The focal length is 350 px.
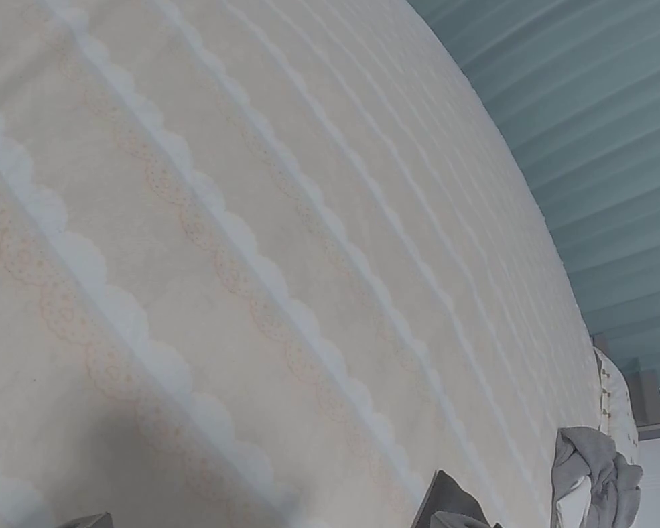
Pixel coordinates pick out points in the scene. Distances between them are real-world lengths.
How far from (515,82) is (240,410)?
1.577 m

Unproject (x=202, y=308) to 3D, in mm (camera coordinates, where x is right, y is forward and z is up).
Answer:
(-58, 150, -19)

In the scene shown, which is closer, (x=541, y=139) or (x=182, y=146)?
(x=182, y=146)

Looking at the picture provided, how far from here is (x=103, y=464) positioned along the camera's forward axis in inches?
3.66

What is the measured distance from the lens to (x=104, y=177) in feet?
0.462

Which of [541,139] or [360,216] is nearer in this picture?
[360,216]

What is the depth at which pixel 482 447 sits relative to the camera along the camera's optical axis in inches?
11.33

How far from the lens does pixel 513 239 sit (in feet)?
2.040

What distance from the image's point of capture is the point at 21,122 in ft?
0.396

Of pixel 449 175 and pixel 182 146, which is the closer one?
pixel 182 146

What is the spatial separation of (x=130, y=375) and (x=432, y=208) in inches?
13.28

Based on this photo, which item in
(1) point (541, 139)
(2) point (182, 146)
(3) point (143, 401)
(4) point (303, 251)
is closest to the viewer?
(3) point (143, 401)

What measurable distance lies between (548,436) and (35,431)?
0.614 meters

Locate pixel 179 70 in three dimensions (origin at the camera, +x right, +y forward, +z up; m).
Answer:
(-0.089, 0.203, 0.129)

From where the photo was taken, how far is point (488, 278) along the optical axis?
1.424 feet

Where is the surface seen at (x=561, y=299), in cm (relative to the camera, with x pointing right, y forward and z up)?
(61.9, 86.3, -6.6)

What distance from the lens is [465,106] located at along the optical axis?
0.805 metres

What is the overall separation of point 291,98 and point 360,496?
284 mm

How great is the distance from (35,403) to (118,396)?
0.102 ft

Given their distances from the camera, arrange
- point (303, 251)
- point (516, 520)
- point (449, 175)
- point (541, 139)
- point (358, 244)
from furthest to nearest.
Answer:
point (541, 139), point (449, 175), point (516, 520), point (358, 244), point (303, 251)

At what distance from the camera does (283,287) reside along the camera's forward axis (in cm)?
18.9

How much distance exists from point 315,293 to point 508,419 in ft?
0.989

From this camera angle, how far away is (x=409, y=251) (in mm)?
303
